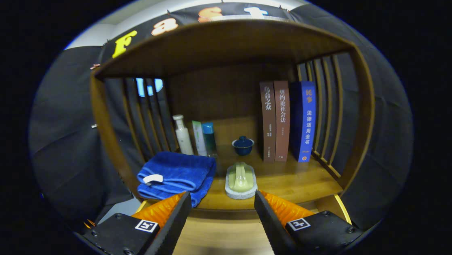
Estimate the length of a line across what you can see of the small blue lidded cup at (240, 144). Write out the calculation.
Real size ≈ 6.8 cm
Edges: (233, 141), (251, 150)
Size in pixels = √((251 - 233)² + (150 - 141)²) = 20 px
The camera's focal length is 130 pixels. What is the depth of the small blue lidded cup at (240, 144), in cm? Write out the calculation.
Depth = focal length · real size / size in pixels = 130 · 6.8 / 20 = 44.2 cm
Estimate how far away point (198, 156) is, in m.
0.35
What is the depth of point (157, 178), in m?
0.27
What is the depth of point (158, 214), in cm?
8.4
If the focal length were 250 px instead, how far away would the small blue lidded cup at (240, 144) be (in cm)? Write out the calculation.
Depth = focal length · real size / size in pixels = 250 · 6.8 / 20 = 85.0 cm
